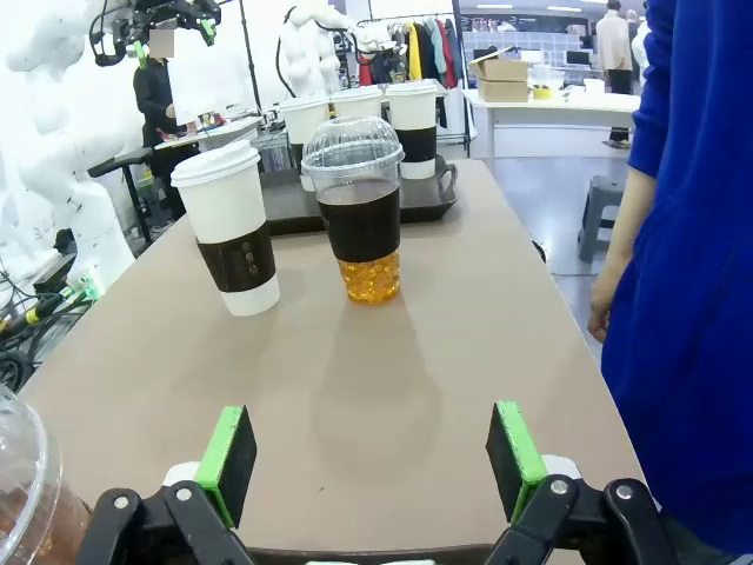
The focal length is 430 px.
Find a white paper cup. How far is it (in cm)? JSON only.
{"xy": [218, 183], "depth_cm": 34.9}
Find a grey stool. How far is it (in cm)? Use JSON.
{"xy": [605, 193], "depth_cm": 190.5}
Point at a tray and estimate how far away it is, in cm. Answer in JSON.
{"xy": [291, 206], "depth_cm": 70.3}
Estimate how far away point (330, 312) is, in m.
0.423
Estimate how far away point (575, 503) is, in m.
0.086
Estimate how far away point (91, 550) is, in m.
0.067
